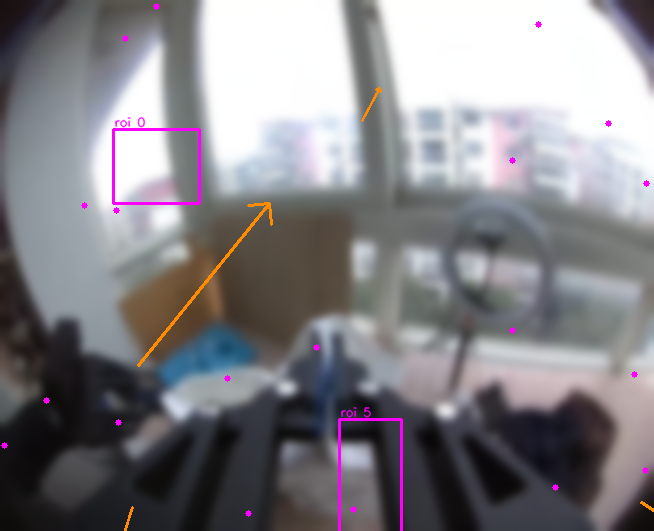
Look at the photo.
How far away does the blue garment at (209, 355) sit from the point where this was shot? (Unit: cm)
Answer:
69.6 centimetres or so.
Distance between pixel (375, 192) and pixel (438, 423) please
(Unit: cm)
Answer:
Around 54.9 centimetres.
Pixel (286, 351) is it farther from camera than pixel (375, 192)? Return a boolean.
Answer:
true
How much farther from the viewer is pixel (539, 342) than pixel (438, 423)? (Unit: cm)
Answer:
51.2 centimetres more distance.
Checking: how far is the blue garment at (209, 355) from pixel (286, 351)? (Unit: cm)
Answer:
Best guess: 25.0 centimetres.
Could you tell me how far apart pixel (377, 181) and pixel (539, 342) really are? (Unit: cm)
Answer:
70.5 centimetres
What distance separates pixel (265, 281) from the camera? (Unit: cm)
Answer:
It's about 80.7 centimetres away.
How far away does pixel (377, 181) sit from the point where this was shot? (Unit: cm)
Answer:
The depth is 53.9 centimetres.
